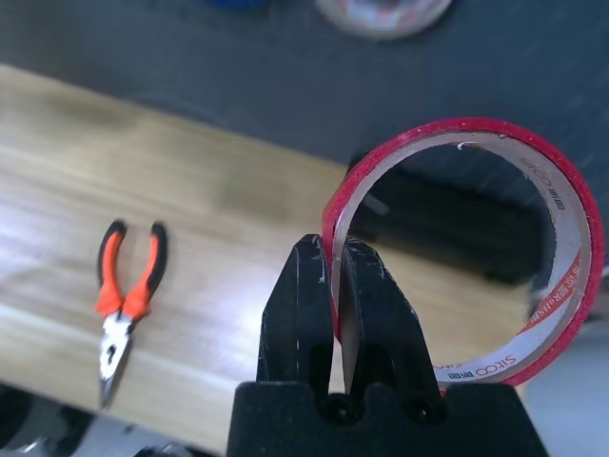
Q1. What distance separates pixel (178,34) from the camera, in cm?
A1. Roughly 31.1 cm.

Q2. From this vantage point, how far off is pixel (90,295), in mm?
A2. Roughly 339 mm.

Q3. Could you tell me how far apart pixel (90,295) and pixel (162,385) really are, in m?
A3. Roughly 0.106 m.

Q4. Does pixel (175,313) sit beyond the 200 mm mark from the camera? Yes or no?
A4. Yes.

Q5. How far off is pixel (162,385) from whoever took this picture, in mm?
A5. Roughly 312 mm.

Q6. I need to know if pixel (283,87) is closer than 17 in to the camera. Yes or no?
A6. Yes.

